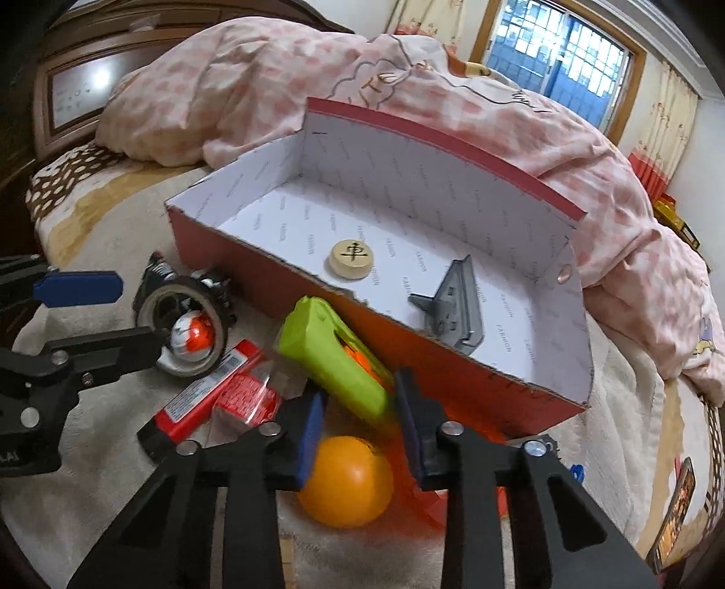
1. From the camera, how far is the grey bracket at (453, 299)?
~15.0 cm.
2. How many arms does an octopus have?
An octopus has eight arms.
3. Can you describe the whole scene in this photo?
A black gripper reaches over a bed where an open box with a white inside sits among small, colourful objects. Pink patterned bedding is heaped behind the box. A window with patterned curtains is in the background.
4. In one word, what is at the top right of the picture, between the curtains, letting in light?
Window
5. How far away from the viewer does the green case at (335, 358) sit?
~9.8 cm.
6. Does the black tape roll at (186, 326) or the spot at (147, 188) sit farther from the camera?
The spot at (147, 188).
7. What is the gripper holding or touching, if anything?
It appears to be holding a bright green object with an orange part between its jaws.
